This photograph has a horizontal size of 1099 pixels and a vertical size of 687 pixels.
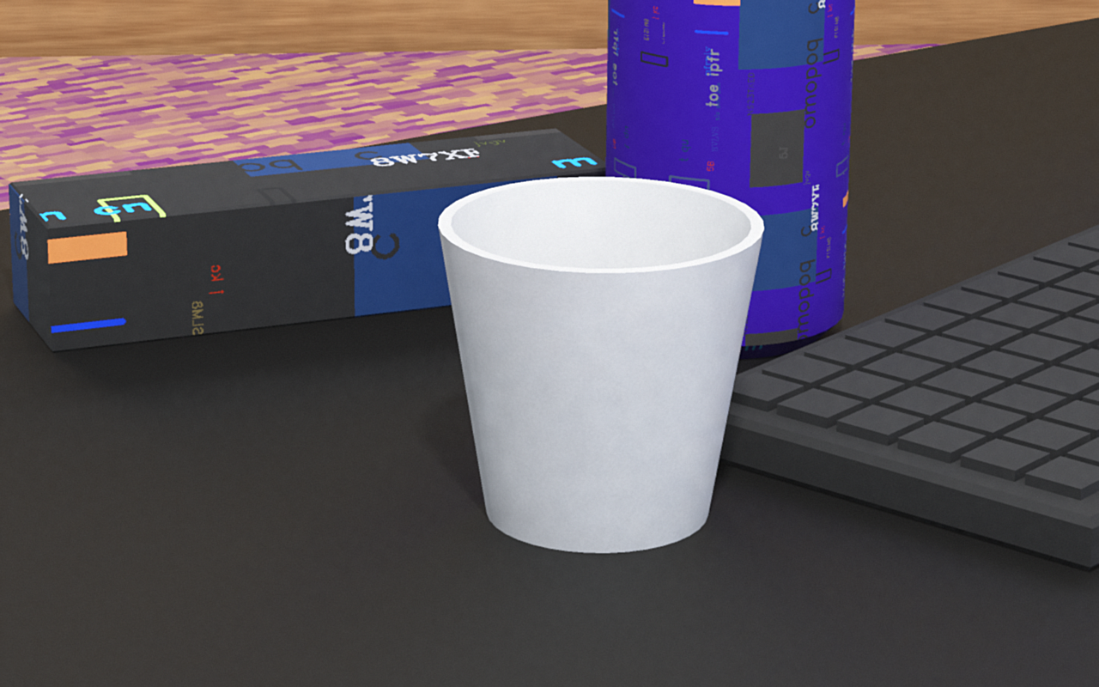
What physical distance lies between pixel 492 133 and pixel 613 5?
0.789ft

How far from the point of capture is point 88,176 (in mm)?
1030

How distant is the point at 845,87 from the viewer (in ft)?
3.231

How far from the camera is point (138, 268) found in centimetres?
99.7

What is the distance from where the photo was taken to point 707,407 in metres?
0.854

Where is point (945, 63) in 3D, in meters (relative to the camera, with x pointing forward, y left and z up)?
(1.314, -0.148, 0.105)

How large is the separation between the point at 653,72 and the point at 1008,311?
120 millimetres

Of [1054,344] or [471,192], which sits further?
[471,192]

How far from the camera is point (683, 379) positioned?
2.767 ft

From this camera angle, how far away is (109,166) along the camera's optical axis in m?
3.371

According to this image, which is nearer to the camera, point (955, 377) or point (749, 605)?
point (749, 605)

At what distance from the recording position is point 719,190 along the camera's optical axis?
0.973 meters

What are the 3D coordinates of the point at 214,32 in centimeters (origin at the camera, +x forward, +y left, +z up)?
(377.4, 36.0, 33.4)

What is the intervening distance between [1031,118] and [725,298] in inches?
16.73

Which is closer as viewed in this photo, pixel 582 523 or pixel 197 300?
pixel 582 523

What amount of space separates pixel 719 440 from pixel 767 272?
0.406 ft

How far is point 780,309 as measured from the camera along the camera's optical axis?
0.988m
